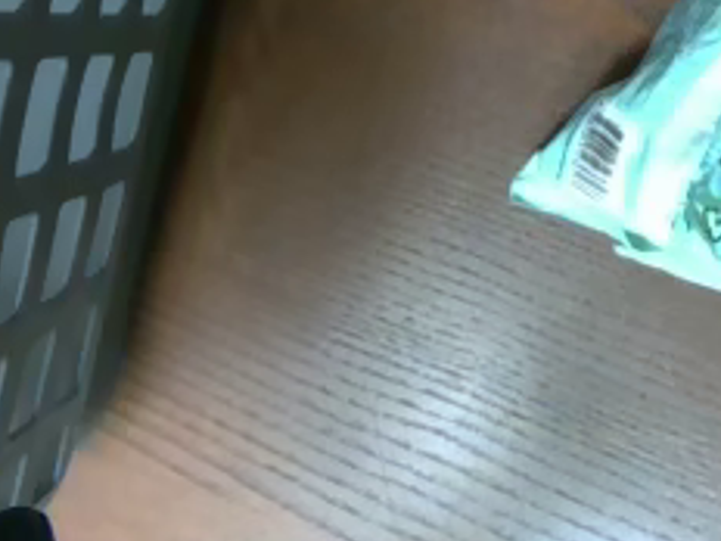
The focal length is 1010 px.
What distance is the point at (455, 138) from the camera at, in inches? 12 in
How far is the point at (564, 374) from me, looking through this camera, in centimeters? 31 cm
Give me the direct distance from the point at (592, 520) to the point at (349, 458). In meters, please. 0.08 m
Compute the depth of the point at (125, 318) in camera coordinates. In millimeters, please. 341 mm
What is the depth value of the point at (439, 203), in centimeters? 31 cm
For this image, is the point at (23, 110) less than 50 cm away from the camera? Yes
